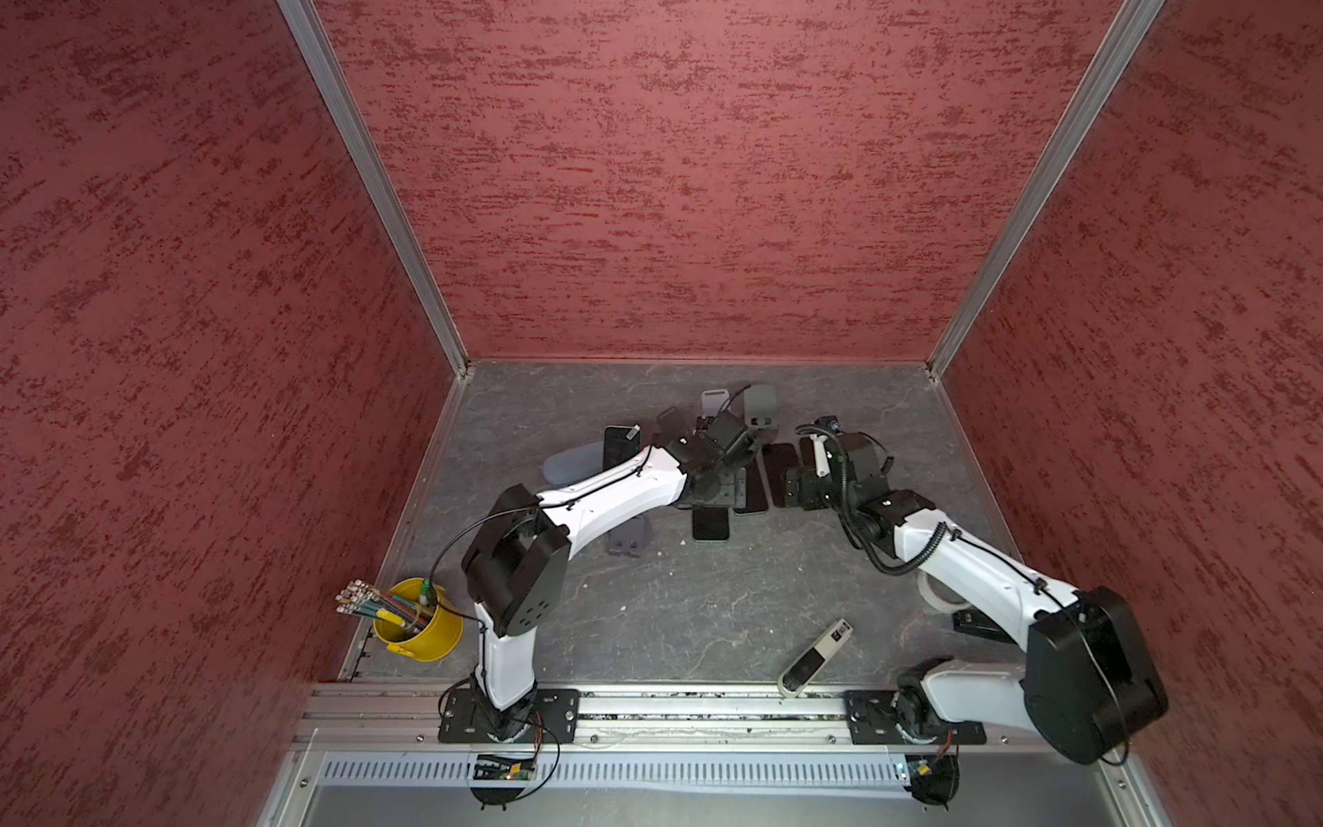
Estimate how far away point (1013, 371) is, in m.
1.000
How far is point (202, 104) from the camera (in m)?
0.586
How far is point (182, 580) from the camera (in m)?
0.568
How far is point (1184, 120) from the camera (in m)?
0.666
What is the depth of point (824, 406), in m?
1.154
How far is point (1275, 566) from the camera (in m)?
0.565
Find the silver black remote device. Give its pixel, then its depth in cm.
(792, 683), 76.1 cm
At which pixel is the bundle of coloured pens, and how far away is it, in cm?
(357, 597), 69.7 cm
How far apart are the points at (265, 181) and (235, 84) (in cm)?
11.1
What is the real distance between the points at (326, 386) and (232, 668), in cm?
40.2
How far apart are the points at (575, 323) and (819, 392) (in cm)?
59.9
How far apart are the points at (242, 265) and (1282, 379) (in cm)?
124.8
